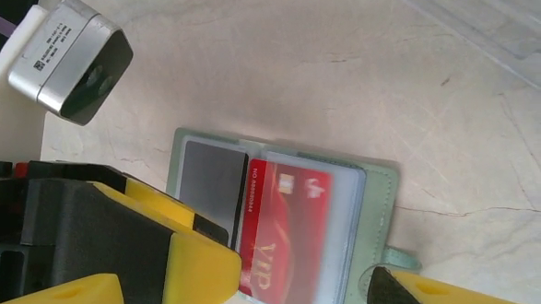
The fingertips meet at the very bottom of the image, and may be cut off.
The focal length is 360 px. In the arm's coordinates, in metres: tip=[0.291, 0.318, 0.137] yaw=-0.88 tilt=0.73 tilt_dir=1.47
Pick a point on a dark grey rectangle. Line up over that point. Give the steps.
Dark grey rectangle: pixel (214, 180)
Where the gripper would land: (365, 226)
Error right in the image ≈ -0.100 m
Error up in the image ≈ 0.024 m
Image right, in the arm's axes = (cos(yaw), sin(yaw)) = (cos(-0.88), sin(-0.88)) = (0.637, -0.771)
Image up, in the arm's axes = (-sin(yaw), cos(yaw)) = (0.771, 0.637)
Move = error right · image right + error up · image up = -0.100 · (0.637, -0.771) + 0.024 · (0.771, 0.637) = (-0.045, 0.092) m
Target = tip + move = (0.291, 0.318) + (-0.045, 0.092) = (0.246, 0.410) m
Distance to move = √((-0.045)² + 0.092²) = 0.102 m
Lined up already (within 0.02 m)? 0.102 ≥ 0.02, so no
